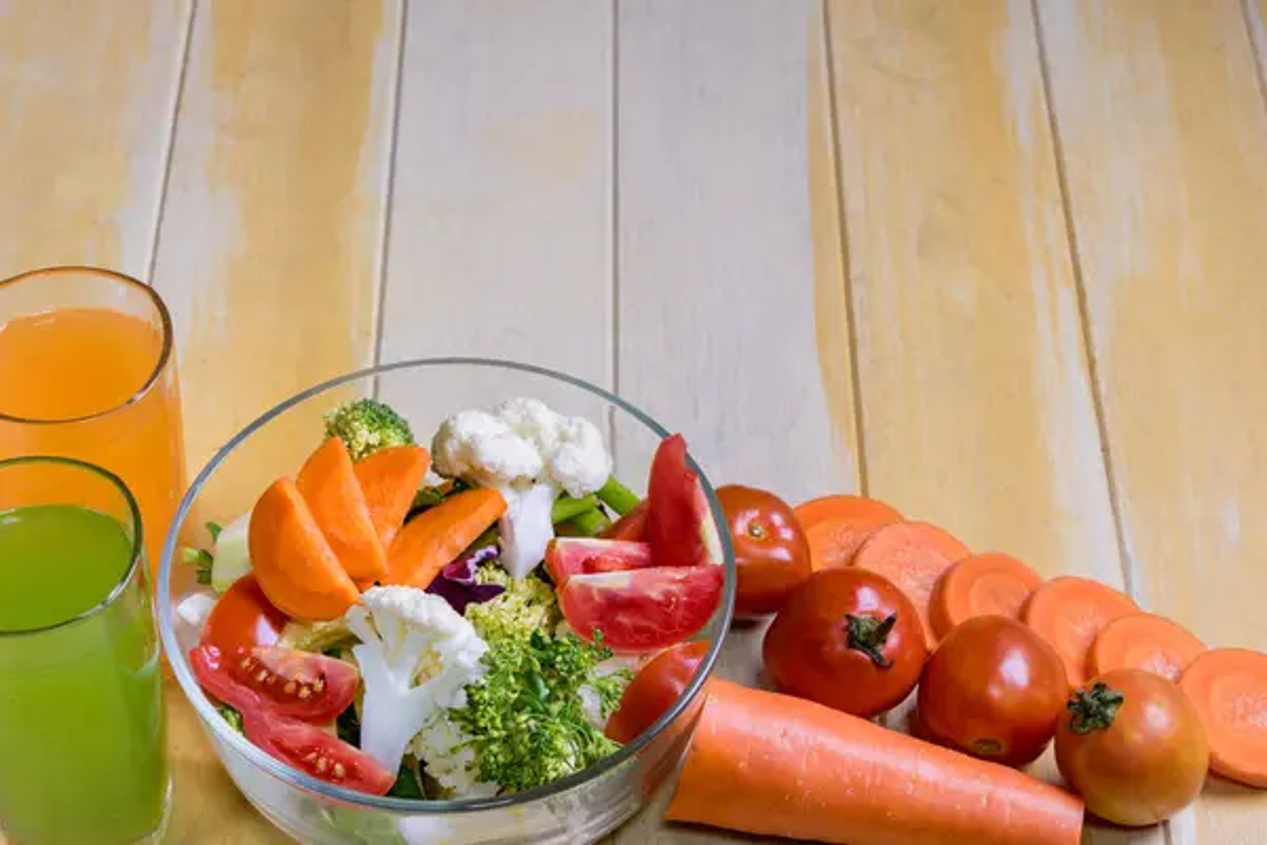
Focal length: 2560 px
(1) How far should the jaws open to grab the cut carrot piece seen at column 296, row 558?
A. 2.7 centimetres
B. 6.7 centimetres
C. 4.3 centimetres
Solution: A. 2.7 centimetres
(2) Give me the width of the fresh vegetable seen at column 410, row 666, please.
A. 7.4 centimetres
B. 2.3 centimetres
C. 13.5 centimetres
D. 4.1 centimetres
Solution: D. 4.1 centimetres
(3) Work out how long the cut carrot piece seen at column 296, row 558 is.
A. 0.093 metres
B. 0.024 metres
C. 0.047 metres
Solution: C. 0.047 metres
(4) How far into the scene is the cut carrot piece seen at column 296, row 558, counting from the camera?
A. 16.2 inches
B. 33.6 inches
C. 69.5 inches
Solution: B. 33.6 inches
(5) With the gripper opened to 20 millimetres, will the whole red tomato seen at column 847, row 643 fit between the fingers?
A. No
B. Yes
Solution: A. No
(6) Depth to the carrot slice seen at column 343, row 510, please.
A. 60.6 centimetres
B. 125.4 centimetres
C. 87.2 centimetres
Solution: C. 87.2 centimetres
